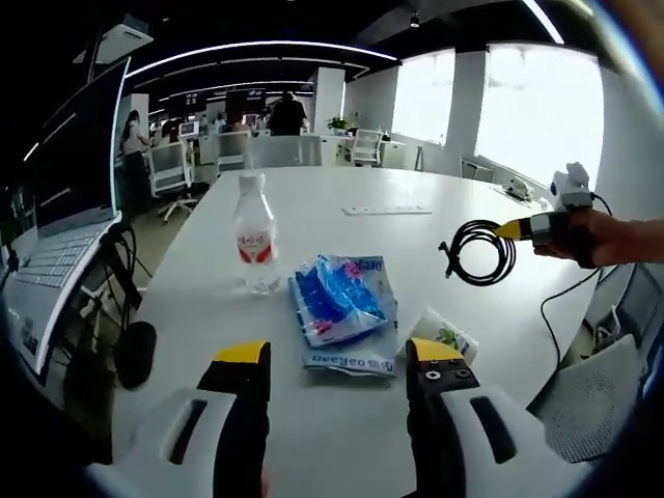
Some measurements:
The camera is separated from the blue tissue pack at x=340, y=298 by 0.3 metres.
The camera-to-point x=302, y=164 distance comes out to 1.1 metres.
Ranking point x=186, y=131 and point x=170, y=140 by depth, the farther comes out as point x=186, y=131.
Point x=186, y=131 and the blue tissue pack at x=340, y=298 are 3.5 metres apart.
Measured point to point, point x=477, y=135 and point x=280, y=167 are 2.7 metres apart.
